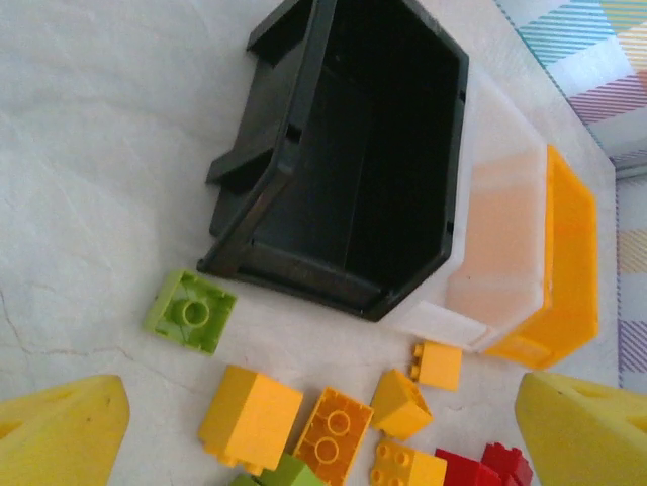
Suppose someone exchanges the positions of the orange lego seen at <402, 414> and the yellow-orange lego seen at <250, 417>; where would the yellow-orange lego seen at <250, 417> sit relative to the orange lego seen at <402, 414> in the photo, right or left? Right
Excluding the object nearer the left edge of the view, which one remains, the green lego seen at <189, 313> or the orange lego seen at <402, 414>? The orange lego
